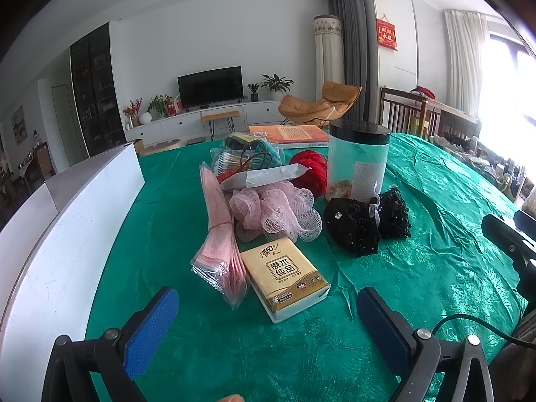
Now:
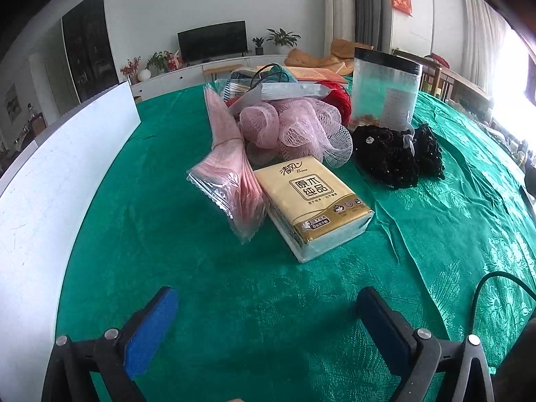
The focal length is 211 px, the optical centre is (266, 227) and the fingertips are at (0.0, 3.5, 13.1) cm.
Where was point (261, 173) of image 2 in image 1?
[246, 255]
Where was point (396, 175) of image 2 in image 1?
[360, 244]
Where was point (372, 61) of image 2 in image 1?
[343, 138]
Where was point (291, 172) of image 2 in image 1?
[268, 254]
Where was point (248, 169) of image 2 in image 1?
[236, 253]
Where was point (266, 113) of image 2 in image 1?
[249, 203]
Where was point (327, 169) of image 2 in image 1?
[297, 249]
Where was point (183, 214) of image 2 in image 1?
[188, 286]
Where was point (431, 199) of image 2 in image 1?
[393, 259]
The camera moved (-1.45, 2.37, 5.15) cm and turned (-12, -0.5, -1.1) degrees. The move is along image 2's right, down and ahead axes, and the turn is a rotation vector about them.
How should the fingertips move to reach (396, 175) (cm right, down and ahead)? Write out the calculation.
Match in image 1: (360, 244)
Lens distortion: too large to triangulate
Depth by eye ≈ 16.2 cm
Right of the camera ≈ 11.9 cm
Down from the camera ≈ -4.8 cm
From the fingertips = (right, down, depth) - fingertips = (11.9, -4.8, 16.2) - (0.0, 3.5, 13.1) = (11.9, -8.3, 3.1) cm
Would the fingertips close on that exact spot? no
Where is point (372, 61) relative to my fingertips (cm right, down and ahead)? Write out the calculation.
Match in image 1: (343, 138)
Lens distortion: too large to triangulate
Depth by eye ≈ 14.8 cm
Right of the camera ≈ 11.1 cm
Down from the camera ≈ -17.5 cm
From the fingertips = (right, down, depth) - fingertips = (11.1, -17.5, 14.8) - (0.0, 3.5, 13.1) = (11.1, -21.0, 1.7) cm
Would the fingertips close on that exact spot? no
